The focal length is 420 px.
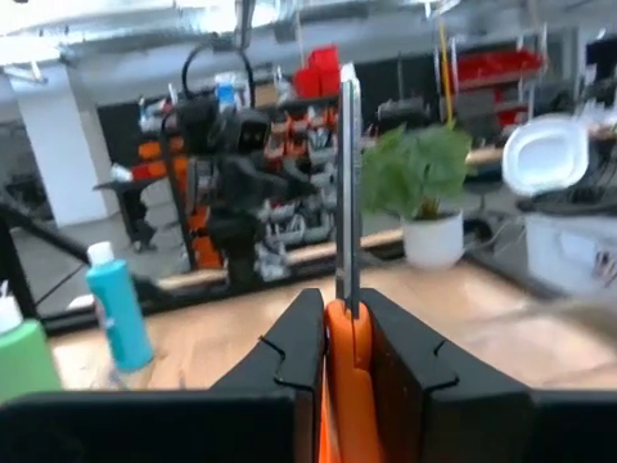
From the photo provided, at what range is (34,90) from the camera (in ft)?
14.89

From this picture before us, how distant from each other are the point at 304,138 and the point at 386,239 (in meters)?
1.51

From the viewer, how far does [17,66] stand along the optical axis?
4473mm

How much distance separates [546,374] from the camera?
0.39 metres

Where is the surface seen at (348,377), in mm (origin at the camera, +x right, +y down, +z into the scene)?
(8, 30, 84)

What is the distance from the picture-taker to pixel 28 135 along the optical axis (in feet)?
15.15

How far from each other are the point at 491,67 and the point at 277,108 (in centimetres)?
295.8

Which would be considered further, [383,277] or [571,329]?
[383,277]

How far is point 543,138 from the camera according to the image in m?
2.04

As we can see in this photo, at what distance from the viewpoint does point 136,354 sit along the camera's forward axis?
1.712 ft

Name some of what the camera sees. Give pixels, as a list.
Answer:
- closed blades (343, 167)

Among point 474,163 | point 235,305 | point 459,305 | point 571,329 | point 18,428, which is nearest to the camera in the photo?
point 18,428

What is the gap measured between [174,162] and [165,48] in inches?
108.21

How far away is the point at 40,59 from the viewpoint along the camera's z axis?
175.65 inches

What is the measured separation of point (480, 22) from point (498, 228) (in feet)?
15.11

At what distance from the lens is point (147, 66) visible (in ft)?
15.27

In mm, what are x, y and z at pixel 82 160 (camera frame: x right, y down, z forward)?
(-2625, -830, 4723)

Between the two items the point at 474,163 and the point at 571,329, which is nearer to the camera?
the point at 571,329
